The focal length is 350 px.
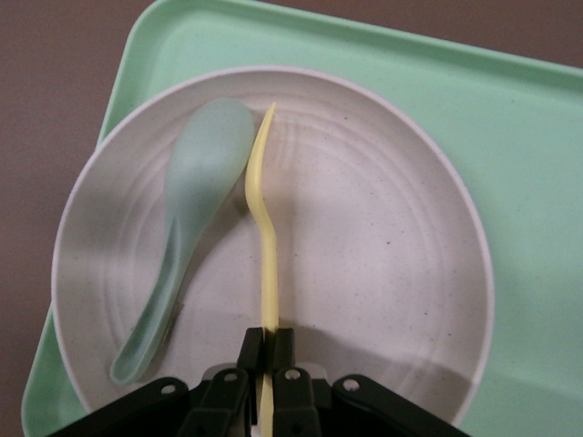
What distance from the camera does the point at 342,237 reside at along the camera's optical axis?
16.6 cm

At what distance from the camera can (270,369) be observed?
0.471 feet

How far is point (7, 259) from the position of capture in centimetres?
20.7

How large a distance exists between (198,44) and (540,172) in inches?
7.04

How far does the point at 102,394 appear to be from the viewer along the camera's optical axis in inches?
6.57

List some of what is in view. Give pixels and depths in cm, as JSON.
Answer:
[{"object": "light green tray", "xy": [518, 119], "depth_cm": 15.8}, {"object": "grey-green spoon", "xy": [188, 228], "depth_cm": 15.9}, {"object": "yellow fork", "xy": [263, 219], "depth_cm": 16.1}, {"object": "pale plate", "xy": [382, 263], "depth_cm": 16.4}]

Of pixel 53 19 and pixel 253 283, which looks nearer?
pixel 253 283

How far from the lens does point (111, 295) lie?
0.584ft

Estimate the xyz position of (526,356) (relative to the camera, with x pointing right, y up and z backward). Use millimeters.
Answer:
(103, -61, -155)

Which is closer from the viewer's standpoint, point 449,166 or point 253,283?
point 449,166

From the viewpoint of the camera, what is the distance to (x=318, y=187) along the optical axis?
0.168 metres

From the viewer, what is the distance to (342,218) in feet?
0.546

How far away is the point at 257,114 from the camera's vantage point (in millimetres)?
162

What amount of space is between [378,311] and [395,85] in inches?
4.25

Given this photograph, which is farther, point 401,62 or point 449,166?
point 401,62

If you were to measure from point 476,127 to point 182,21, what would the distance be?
160 millimetres

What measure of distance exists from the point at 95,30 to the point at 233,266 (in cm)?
15.8

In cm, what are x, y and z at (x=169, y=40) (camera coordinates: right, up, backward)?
(-6.7, 9.7, -18.8)
